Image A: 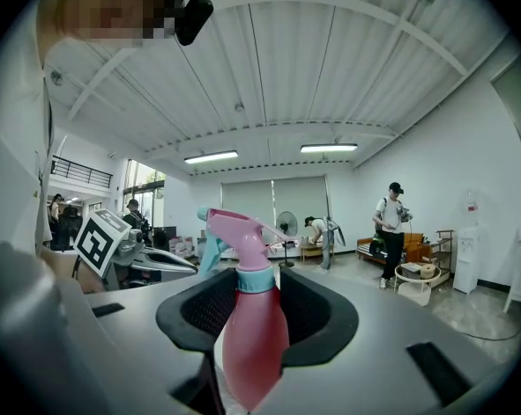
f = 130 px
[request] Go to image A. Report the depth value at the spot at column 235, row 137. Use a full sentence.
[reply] The spot at column 235, row 137 appears at a camera distance of 2.12 m.
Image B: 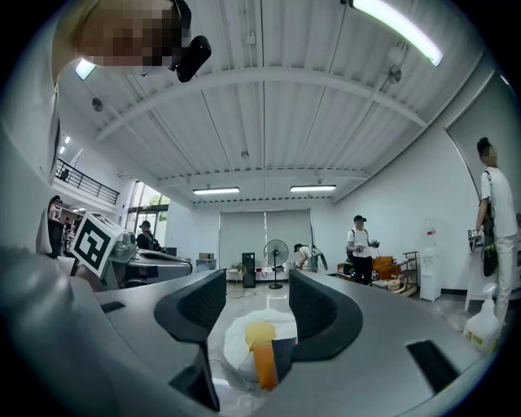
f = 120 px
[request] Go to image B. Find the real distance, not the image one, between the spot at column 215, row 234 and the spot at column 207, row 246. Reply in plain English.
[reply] Straight-line distance, the spot at column 215, row 234 to the spot at column 207, row 246: 0.54 m.
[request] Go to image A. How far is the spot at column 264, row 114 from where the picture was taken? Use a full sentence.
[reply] The spot at column 264, row 114 has a depth from the camera of 1.78 m.
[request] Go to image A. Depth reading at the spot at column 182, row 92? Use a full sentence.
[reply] Measured from the camera, the spot at column 182, row 92 is 1.22 m away.
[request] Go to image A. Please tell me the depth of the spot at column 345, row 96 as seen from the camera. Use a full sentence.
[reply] The distance between the lens and the spot at column 345, row 96 is 1.30 m.
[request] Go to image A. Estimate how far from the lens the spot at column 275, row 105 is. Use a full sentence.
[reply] Judging by eye, the spot at column 275, row 105 is 1.60 m from the camera.
